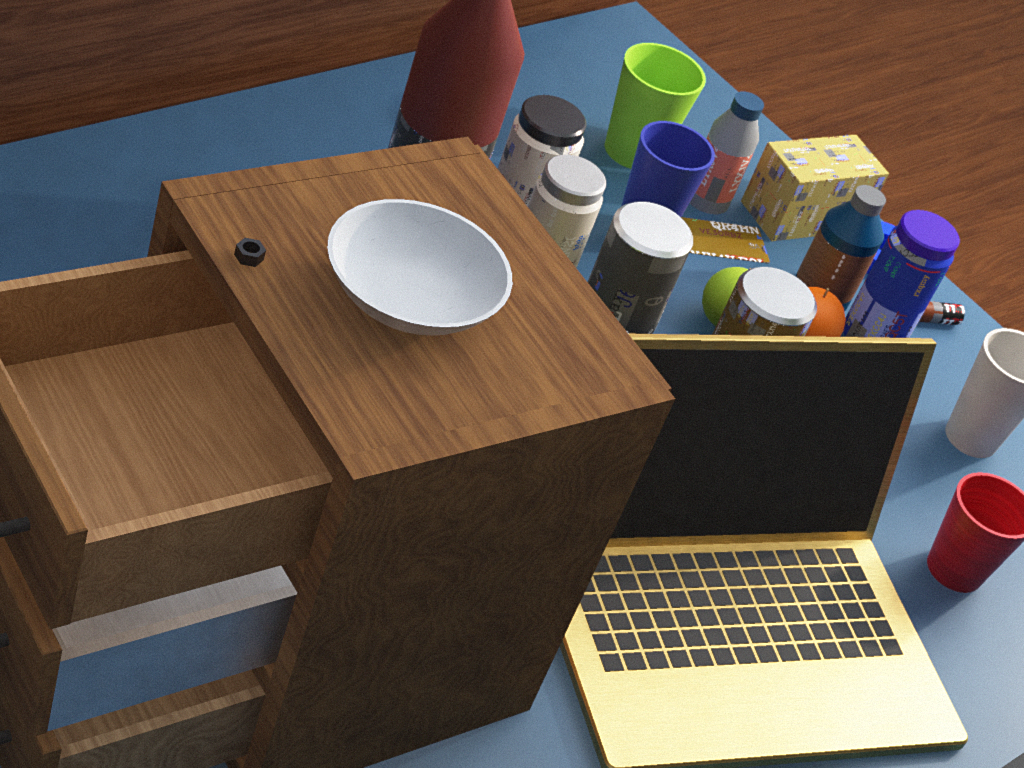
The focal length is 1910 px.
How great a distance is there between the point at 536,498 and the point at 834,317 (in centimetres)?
65.9

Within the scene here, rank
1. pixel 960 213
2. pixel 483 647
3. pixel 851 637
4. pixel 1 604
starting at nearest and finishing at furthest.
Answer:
pixel 1 604
pixel 483 647
pixel 851 637
pixel 960 213

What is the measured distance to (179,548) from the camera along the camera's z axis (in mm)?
1073

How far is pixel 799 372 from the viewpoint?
150.0 cm

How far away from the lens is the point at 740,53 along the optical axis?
3.821 metres

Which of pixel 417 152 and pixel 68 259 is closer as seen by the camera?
pixel 417 152

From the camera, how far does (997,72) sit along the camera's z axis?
4054 mm

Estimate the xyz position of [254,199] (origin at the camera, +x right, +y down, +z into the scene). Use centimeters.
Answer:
(-16.4, -11.7, 121.3)

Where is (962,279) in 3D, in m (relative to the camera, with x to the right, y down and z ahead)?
(0.818, -0.190, 3.468)

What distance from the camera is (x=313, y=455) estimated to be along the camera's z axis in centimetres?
120.9

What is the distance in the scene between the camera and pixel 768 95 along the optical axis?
12.259ft

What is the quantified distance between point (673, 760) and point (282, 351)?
47.2cm

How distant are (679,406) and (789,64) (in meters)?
2.492

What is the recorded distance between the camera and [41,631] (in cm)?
108.4

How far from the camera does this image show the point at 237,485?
1173 mm

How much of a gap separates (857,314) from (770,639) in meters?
0.418

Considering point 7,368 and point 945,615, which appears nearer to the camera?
point 7,368
